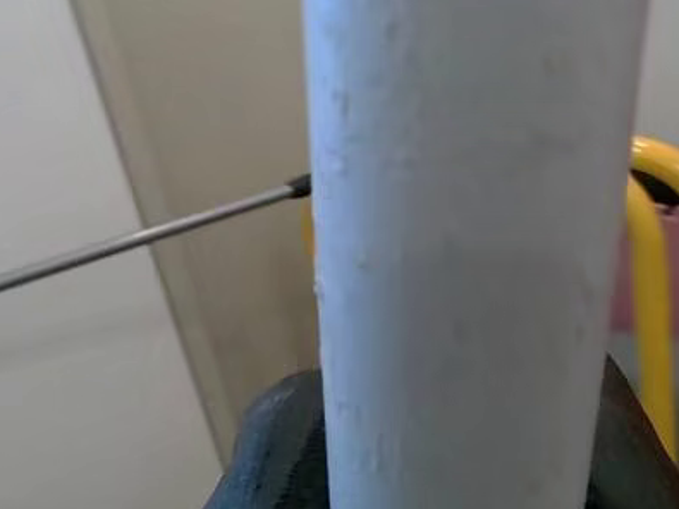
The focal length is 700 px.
Is pixel (587, 19) more remote from the camera than pixel (121, 95)? Yes or no?
No.

Is pixel (196, 339) more remote from the camera than pixel (480, 439)? Yes or no?
Yes.

Estimate depth: pixel (568, 66). I need it in cm.
5.1 cm.

What's the z-distance of pixel (581, 81) from the camera (cm)?
5.2 cm.

Give me the depth of pixel (521, 337). I need it in cm.
5.8 cm.

